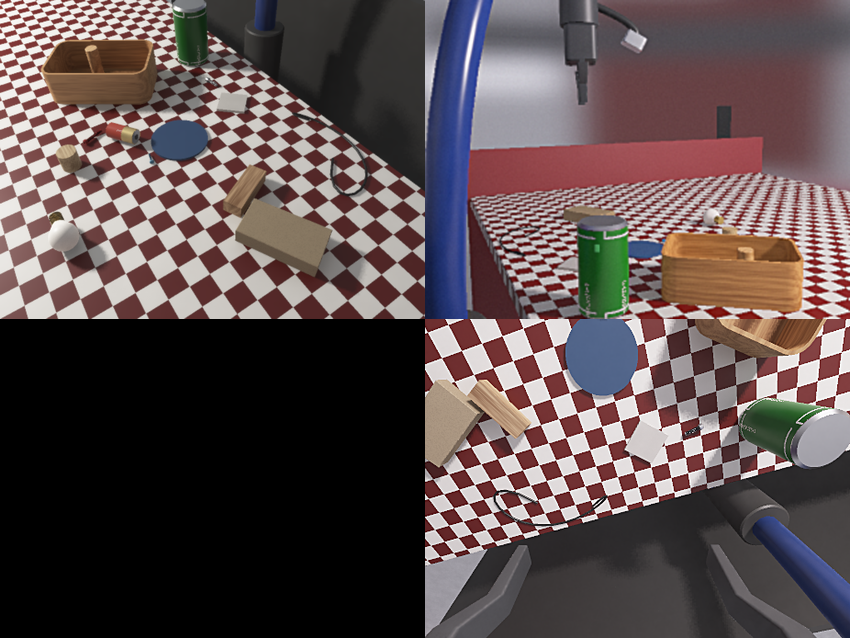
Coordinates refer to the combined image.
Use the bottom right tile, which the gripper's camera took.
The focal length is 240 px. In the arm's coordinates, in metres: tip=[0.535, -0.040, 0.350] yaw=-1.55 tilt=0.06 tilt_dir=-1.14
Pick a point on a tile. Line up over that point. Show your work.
Tile: pixel (646, 441)
Going straight down, the gripper lands at: (608, 433)
Gap right in the picture ≈ 0.059 m
Gap up in the picture ≈ -0.013 m
Picture right, in the arm's axes = (cos(yaw), sin(yaw)) = (cos(-1.55), sin(-1.55)) = (0.021, -1.000)
Picture up, in the arm's axes = (-sin(yaw), cos(yaw)) = (1.000, 0.021)
Move = gap right × picture right + gap up × picture up = 0.059 × (0.021, -1.000) + (-0.013) × (1.000, 0.021) = (-0.012, -0.059) m
New position = tip + move = (0.535, -0.040) + (-0.012, -0.059) = (0.523, -0.099) m
Distance to move = √((-0.012)² + (-0.059)²) = 0.060 m
Already lined up (within 0.02 m)? 0.060 ≥ 0.02, so no
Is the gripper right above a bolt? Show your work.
Bolt: pixel (694, 429)
Going straight down, the gripper lands at: (608, 433)
Gap right in the picture ≈ 0.130 m
Gap up in the picture ≈ 0.004 m
Picture right, in the arm's axes = (cos(yaw), sin(yaw)) = (cos(-1.55), sin(-1.55)) = (0.021, -1.000)
Picture up, in the arm's axes = (-sin(yaw), cos(yaw)) = (1.000, 0.021)
Move = gap right × picture right + gap up × picture up = 0.130 × (0.021, -1.000) + 0.004 × (1.000, 0.021) = (0.007, -0.130) m
New position = tip + move = (0.535, -0.040) + (0.007, -0.130) = (0.542, -0.170) m
Distance to move = √(0.007² + (-0.130)²) = 0.130 m
Lined up (within 0.02 m)? 0.130 ≥ 0.02, so no
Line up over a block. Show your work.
Block: pixel (498, 408)
Going straight down, the gripper lands at: (608, 433)
Gap right in the picture ≈ -0.147 m
Gap up in the picture ≈ 0.040 m
Picture right, in the arm's axes = (cos(yaw), sin(yaw)) = (cos(-1.55), sin(-1.55)) = (0.021, -1.000)
Picture up, in the arm's axes = (-sin(yaw), cos(yaw)) = (1.000, 0.021)
Move = gap right × picture right + gap up × picture up = -0.147 × (0.021, -1.000) + 0.040 × (1.000, 0.021) = (0.037, 0.148) m
New position = tip + move = (0.535, -0.040) + (0.037, 0.148) = (0.572, 0.108) m
Distance to move = √(0.037² + 0.148²) = 0.153 m
Already lined up (within 0.02 m)? 0.153 ≥ 0.02, so no
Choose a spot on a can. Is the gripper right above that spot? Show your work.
Can: pixel (797, 431)
Going straight down, the gripper lands at: (608, 433)
Gap right in the picture ≈ 0.200 m
Gap up in the picture ≈ 0.025 m
Picture right, in the arm's axes = (cos(yaw), sin(yaw)) = (cos(-1.55), sin(-1.55)) = (0.021, -1.000)
Picture up, in the arm's axes = (-sin(yaw), cos(yaw)) = (1.000, 0.021)
Move = gap right × picture right + gap up × picture up = 0.200 × (0.021, -1.000) + 0.025 × (1.000, 0.021) = (0.029, -0.199) m
New position = tip + move = (0.535, -0.040) + (0.029, -0.199) = (0.564, -0.239) m
Distance to move = √(0.029² + (-0.199)²) = 0.201 m
Lined up (within 0.02 m)? 0.201 ≥ 0.02, so no
